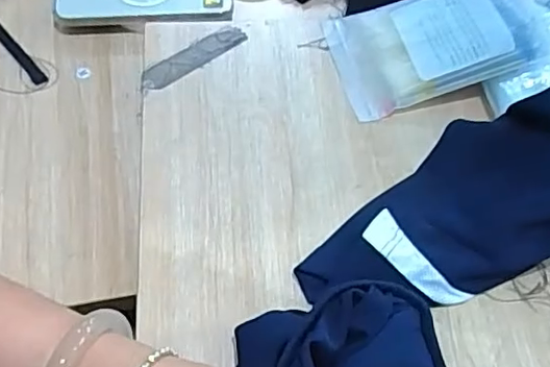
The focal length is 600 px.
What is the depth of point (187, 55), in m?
0.51
